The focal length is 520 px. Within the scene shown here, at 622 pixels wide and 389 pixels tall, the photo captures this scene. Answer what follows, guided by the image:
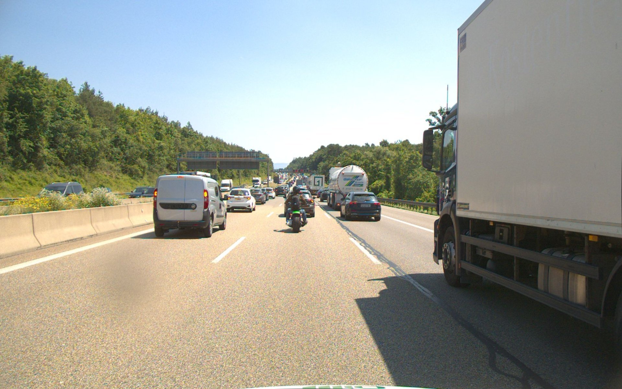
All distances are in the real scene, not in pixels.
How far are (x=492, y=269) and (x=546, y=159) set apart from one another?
2566mm

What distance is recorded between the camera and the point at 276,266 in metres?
10.5

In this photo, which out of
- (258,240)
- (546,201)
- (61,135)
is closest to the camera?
(546,201)

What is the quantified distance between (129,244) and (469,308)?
33.7 ft

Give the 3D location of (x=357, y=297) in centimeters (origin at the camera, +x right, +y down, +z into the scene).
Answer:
(60, 146, 753)

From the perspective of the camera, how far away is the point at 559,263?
4.99 meters

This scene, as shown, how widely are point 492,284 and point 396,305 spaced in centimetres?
174

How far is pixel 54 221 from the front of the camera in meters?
13.7

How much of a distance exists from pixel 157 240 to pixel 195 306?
926 cm

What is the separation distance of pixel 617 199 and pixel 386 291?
4345 millimetres

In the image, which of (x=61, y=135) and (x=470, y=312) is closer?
(x=470, y=312)

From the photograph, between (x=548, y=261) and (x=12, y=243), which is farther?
(x=12, y=243)

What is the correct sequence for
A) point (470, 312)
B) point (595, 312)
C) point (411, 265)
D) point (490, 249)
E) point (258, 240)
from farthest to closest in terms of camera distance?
point (258, 240), point (411, 265), point (490, 249), point (470, 312), point (595, 312)

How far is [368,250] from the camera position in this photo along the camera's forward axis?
13600 millimetres

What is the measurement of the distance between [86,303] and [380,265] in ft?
19.4

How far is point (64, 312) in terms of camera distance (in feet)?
21.4

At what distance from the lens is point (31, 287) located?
26.6ft

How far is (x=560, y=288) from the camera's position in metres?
5.14

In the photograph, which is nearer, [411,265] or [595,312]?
[595,312]

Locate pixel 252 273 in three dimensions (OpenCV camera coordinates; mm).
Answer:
(-1166, 1427, 9566)

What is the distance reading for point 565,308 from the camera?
16.1 ft

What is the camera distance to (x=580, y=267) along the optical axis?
15.3 ft

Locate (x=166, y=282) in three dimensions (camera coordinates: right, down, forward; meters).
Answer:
(-2.44, 1.42, 8.54)
